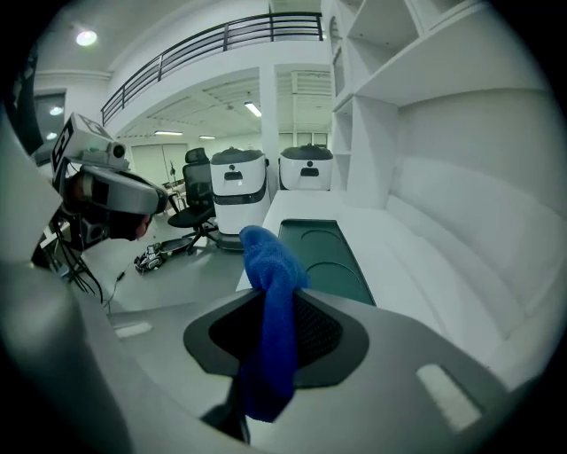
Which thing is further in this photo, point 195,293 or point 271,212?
point 195,293

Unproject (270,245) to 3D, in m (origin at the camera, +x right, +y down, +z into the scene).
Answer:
(-0.009, 0.019, 0.117)

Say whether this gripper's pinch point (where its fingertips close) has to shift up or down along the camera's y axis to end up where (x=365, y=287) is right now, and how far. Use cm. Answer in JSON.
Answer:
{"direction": "down", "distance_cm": 3.7}

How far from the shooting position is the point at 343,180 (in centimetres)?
79.7

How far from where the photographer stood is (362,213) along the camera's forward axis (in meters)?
0.546

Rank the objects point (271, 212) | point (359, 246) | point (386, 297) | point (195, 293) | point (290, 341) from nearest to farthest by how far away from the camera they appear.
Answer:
point (290, 341)
point (386, 297)
point (359, 246)
point (271, 212)
point (195, 293)

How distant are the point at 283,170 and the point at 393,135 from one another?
3.191ft

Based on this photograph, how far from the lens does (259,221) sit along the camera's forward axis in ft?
4.460

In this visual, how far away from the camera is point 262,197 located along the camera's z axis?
1304 mm

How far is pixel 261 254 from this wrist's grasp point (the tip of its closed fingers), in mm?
29

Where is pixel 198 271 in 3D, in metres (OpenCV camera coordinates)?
(-0.875, 0.512, 1.250)

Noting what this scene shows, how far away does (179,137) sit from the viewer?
12.312ft

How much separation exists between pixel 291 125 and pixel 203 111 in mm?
2696

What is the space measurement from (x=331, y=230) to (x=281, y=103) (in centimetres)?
391.0

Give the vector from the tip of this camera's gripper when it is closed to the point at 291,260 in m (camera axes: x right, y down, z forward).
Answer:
(0.016, -0.022, 0.003)

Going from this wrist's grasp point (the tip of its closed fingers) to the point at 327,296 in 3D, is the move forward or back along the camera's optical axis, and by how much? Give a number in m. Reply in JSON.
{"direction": "back", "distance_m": 0.020}

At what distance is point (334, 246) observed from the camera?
0.816ft

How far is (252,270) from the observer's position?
10.9cm

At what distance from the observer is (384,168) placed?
0.504 meters

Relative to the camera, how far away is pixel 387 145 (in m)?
0.457

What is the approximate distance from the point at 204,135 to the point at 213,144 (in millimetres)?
490

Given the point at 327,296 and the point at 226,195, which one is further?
the point at 226,195

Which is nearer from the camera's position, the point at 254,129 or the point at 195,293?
the point at 195,293

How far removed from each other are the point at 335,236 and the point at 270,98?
2.129 metres

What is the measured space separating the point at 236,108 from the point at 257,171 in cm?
313.7

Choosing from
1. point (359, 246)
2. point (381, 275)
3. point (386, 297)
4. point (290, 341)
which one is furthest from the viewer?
point (359, 246)

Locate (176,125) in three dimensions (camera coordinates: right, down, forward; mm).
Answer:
(-3199, -3020, 2959)
